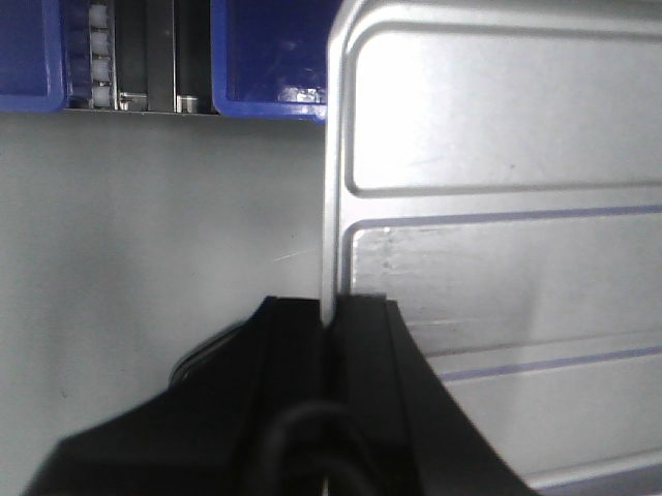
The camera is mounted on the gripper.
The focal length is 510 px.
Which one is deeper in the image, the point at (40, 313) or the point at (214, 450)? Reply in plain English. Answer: The point at (40, 313) is farther.
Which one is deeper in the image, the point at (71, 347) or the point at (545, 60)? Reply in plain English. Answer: The point at (71, 347) is farther.
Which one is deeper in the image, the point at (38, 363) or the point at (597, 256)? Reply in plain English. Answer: The point at (38, 363) is farther.
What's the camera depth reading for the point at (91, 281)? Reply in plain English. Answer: Depth: 92.5 cm.
